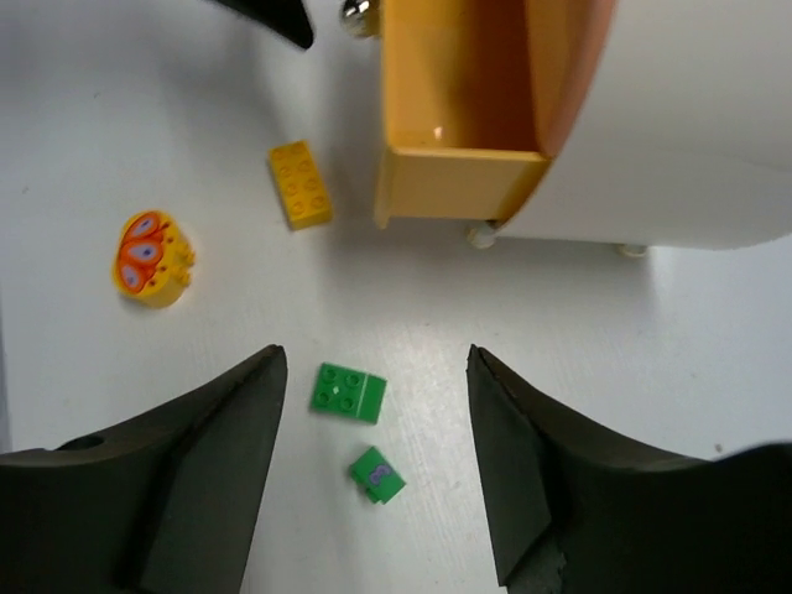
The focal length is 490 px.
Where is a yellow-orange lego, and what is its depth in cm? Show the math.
Position in the image: (303, 192)
Opposite edges: (287, 145), (313, 224)
Apparent size = √((313 - 287)² + (224 - 145)²) = 83 px
True size ≈ 6.6 cm
Distance from the camera = focal length · true size / apparent size = 490 · 6.6 / 83 = 39.0 cm
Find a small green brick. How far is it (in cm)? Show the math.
Position in the image: (348, 392)
Opposite edges: (316, 385), (381, 401)
Apparent size = √((381 - 316)² + (401 - 385)²) = 67 px
True size ≈ 4.6 cm
Distance from the camera = focal length · true size / apparent size = 490 · 4.6 / 67 = 33.6 cm
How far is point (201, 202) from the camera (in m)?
0.37
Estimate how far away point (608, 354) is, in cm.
37.3
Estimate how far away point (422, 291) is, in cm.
37.2
